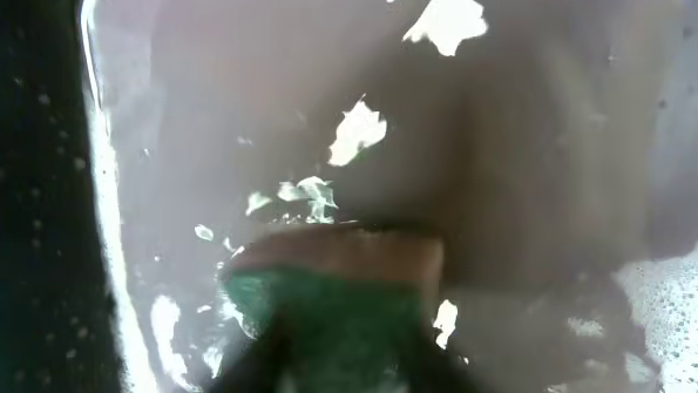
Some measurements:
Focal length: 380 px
* **3D dist the green sponge @ (333, 297) to the spot at (650, 217) (inches):** 3.3
* **closer to viewer the green sponge @ (333, 297) vs the spot at (78, 86):** green sponge @ (333, 297)
* **the spot at (463, 123) depth (from camera) (inches):** 3.9
* **line length the spot at (469, 73) to the spot at (417, 144) (inches):** 0.9
* **3D dist the spot at (463, 123) to the spot at (594, 370) (inches):** 3.1
* **range to the spot at (33, 371) (inches):** 4.1
